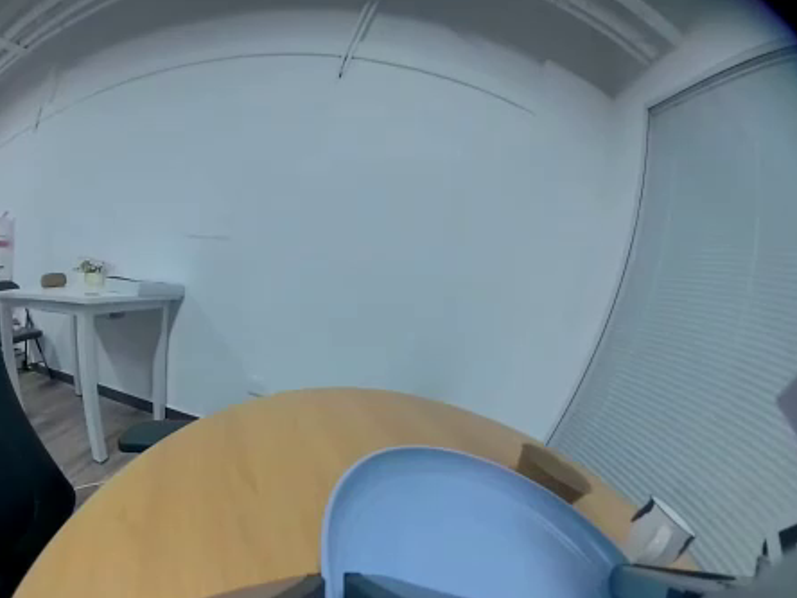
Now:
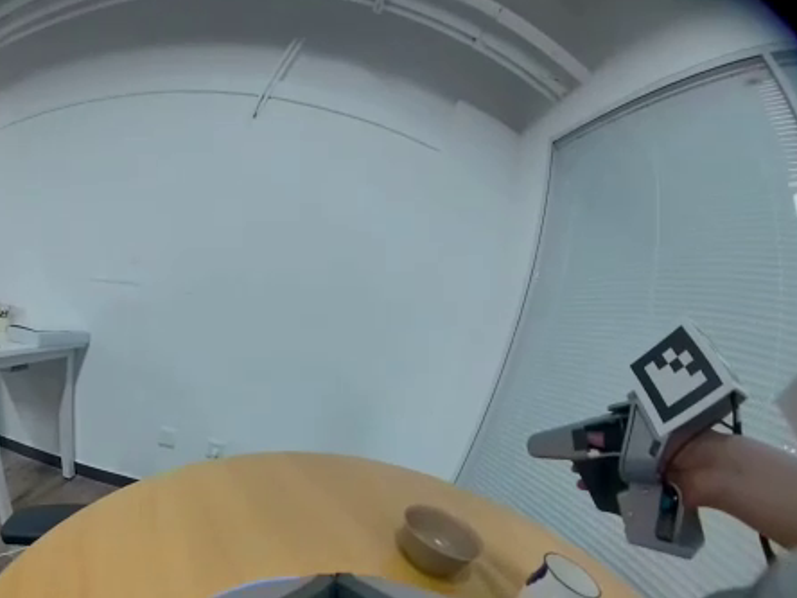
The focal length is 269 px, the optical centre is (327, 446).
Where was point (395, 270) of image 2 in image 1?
[491, 226]
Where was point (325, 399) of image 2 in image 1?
[414, 355]
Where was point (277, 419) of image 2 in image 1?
[364, 373]
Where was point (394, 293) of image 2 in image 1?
[489, 250]
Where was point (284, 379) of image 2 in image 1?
[374, 333]
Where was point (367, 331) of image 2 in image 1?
[460, 288]
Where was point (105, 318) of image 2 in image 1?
[198, 272]
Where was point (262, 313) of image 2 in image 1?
[355, 266]
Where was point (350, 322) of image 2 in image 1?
[444, 278]
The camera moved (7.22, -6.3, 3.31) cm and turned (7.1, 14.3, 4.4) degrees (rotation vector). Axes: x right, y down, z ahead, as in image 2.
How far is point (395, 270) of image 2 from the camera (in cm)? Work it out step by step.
Match in image 1: (491, 226)
Lens distortion: too large to triangulate
Depth by eye ≈ 106.3 cm
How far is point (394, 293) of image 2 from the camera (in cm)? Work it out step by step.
Match in image 1: (489, 250)
Lens distortion: too large to triangulate
Depth by eye ≈ 110.0 cm
